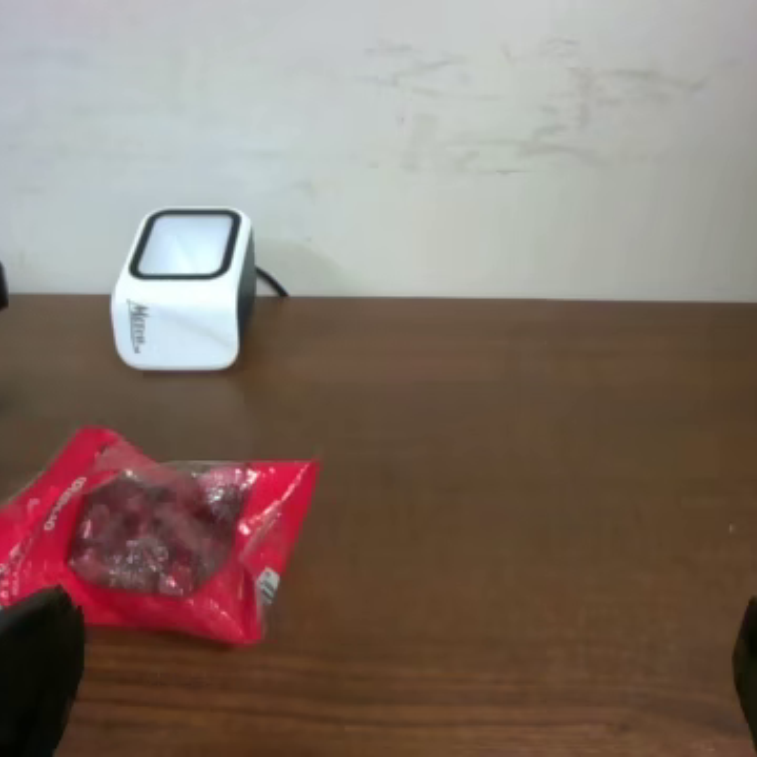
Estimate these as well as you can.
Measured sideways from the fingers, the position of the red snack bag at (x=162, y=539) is 105 millimetres left.
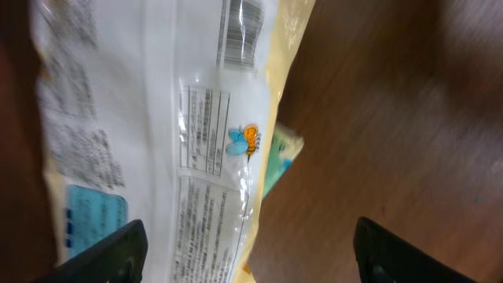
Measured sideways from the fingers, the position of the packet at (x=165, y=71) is 33 millimetres left.
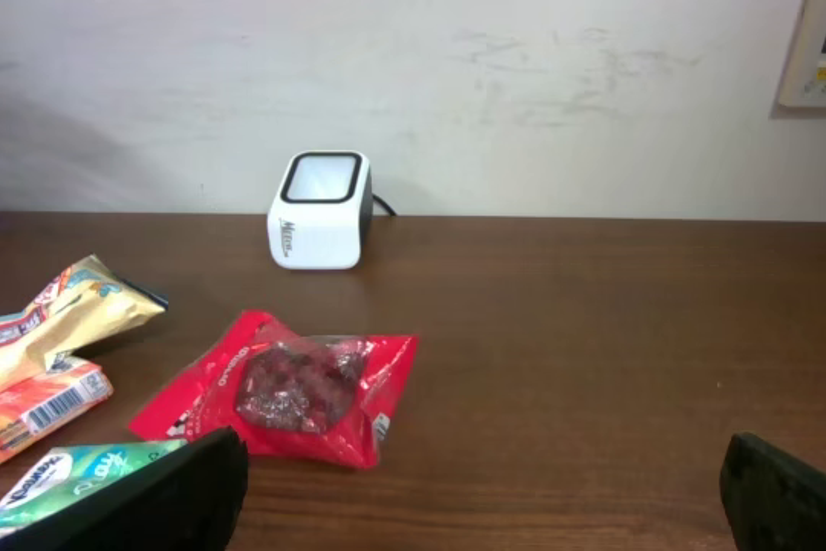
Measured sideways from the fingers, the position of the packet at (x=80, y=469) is 210 millimetres left.
